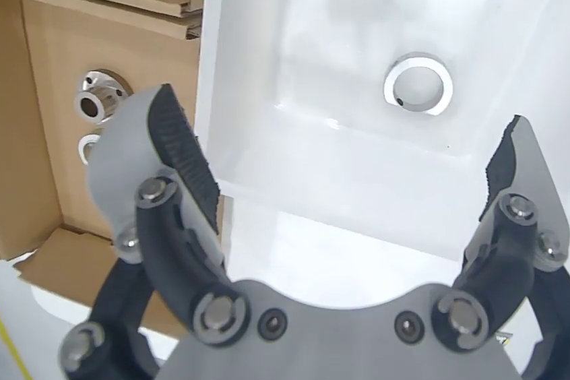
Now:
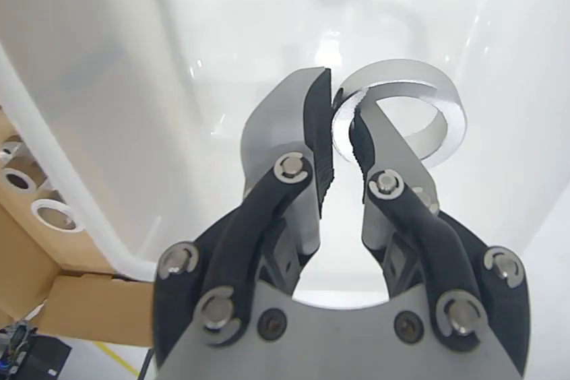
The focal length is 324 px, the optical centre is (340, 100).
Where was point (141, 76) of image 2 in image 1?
[243, 39]
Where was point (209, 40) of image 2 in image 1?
[309, 23]
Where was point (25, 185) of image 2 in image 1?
[94, 113]
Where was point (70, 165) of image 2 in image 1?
[214, 58]
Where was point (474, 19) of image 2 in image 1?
[519, 54]
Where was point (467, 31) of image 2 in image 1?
[512, 62]
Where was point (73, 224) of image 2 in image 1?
hidden
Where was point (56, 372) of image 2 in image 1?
out of view
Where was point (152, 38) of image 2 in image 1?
[266, 10]
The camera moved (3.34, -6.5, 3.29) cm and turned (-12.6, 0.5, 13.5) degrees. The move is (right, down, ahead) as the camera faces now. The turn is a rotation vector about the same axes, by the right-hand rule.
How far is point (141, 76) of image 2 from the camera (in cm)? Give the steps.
Match in image 1: (243, 39)
Lens distortion: small
Without the rotation = (243, 39) rotated by (12.6, -0.5, -13.5) degrees = (213, -12)
Parallax in y = -12 - 76 = -88 px
Pixels from centre = -12 - 100 = -112 px
Depth = (focal length · move down - pixels from centre · move ahead) / parallax = (324 · (-6.5) - (-112) · 3.29) / (-88) = (-2106 - (-368.48)) / (-88) = -1737.52 / (-88) = 19.7 cm
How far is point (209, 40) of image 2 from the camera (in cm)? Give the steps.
Match in image 1: (309, 23)
Lens distortion: small
Without the rotation = (309, 23) rotated by (12.6, -0.5, -13.5) degrees = (276, -46)
Parallax in y = -46 - 40 = -86 px
Pixels from centre = -46 - 100 = -146 px
Depth = (focal length · move down - pixels from centre · move ahead) / parallax = (324 · (-6.5) - (-146) · 3.29) / (-86) = (-2106 - (-480.34)) / (-86) = -1625.66 / (-86) = 18.9 cm
